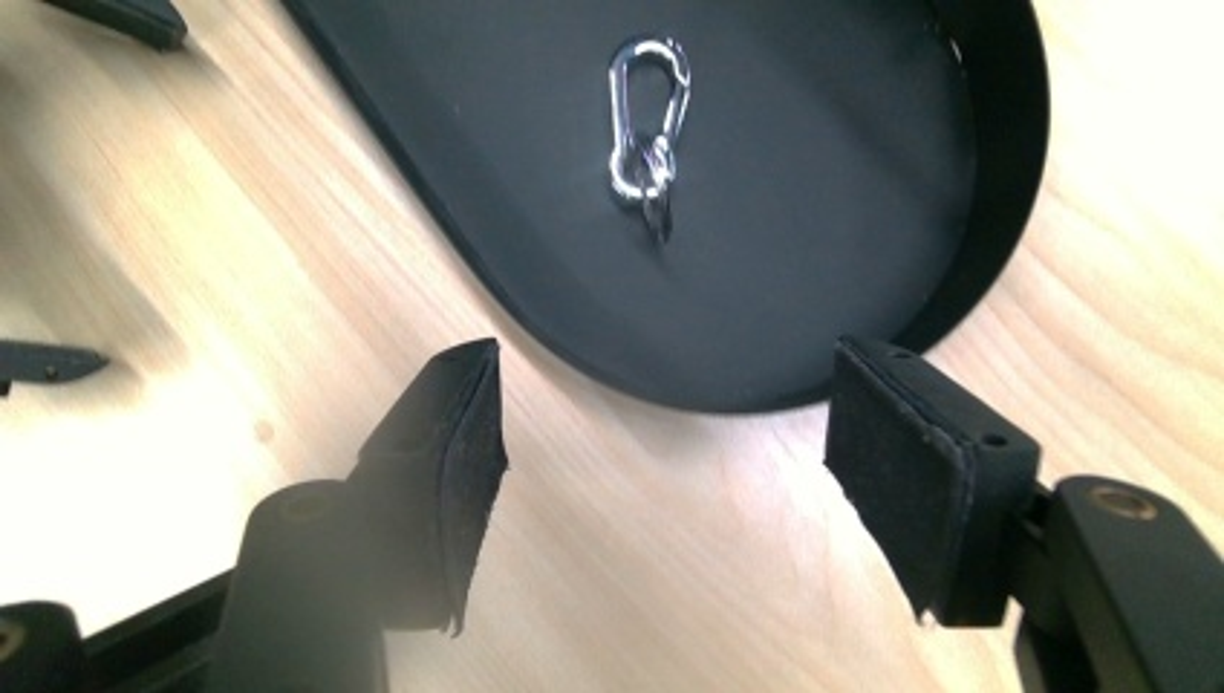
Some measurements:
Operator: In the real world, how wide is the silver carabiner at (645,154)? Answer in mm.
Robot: Approximately 18 mm.
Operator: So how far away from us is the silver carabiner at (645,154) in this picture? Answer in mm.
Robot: Approximately 182 mm.
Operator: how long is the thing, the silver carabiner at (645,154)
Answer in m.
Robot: Approximately 0.055 m.
